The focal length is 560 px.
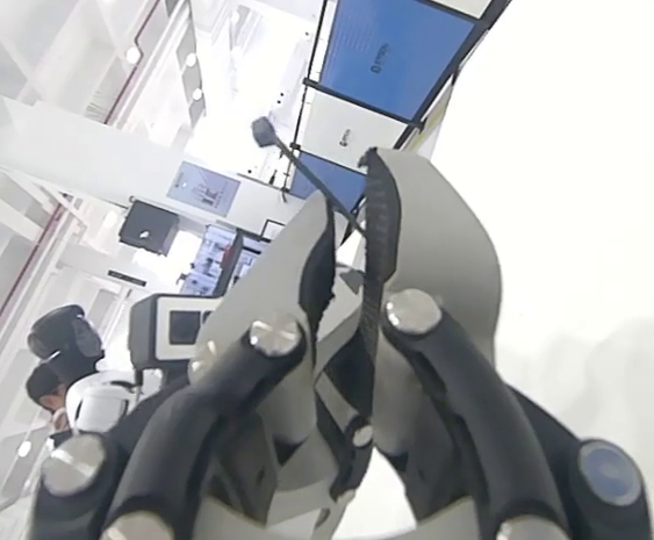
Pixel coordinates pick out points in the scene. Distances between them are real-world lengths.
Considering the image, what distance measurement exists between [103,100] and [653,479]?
9.42m

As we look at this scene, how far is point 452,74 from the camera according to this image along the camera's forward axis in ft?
10.79

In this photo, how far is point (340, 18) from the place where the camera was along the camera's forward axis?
3.12 meters

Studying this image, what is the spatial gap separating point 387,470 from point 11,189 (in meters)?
8.30

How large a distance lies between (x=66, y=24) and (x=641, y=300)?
8577mm

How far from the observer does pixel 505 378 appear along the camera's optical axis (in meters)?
0.29

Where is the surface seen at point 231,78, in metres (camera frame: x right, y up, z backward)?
(-1.531, 3.288, -8.527)

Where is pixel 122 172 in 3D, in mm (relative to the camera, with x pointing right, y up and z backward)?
(-2214, 1130, -5786)

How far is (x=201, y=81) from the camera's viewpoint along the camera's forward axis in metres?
8.66

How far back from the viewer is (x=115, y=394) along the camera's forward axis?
1507 mm

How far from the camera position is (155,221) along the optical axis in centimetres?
587.8

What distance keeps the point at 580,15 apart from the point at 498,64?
0.17 m

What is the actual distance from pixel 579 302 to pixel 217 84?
9.06 m

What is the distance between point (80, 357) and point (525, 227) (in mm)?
1678

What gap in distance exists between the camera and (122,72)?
8.38 metres

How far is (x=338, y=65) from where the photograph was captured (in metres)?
3.54

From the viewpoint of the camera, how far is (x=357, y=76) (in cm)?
359.8

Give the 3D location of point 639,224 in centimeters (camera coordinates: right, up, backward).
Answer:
(13.6, 2.1, -21.7)
